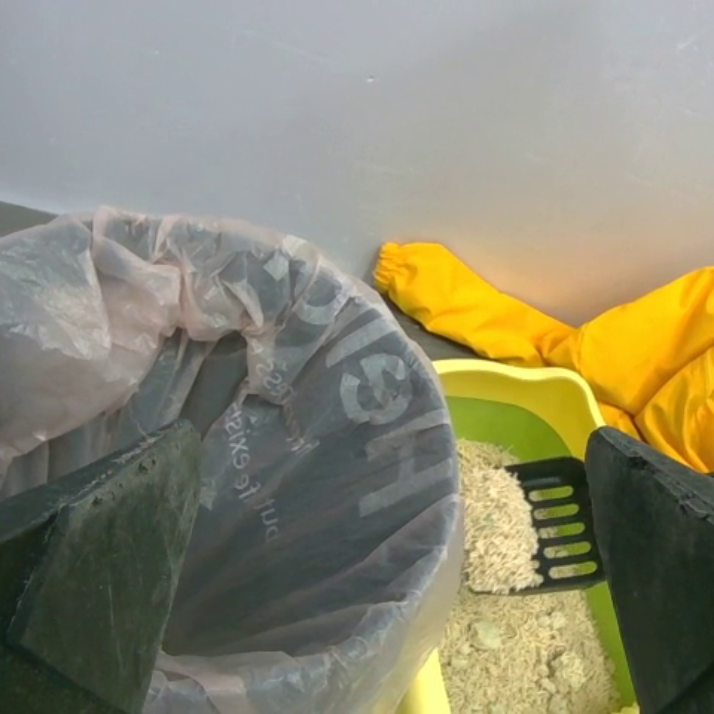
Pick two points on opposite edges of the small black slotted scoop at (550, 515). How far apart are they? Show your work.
Physical size ≈ 9.7 cm
Opposite edges: (544, 460), (560, 590)
Size in the image = sqrt((560 - 544)^2 + (590 - 460)^2) = 131 px
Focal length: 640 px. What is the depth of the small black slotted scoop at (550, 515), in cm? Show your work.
Distance from the camera = focal length * physical size / size in the image = 640 * 9.7 / 131 = 47.4 cm
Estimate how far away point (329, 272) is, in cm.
33.1
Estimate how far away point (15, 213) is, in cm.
62.9
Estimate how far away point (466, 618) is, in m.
0.52
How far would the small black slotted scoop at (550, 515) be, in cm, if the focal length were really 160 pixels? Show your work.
Distance from the camera = focal length * physical size / size in the image = 160 * 9.7 / 131 = 11.8 cm
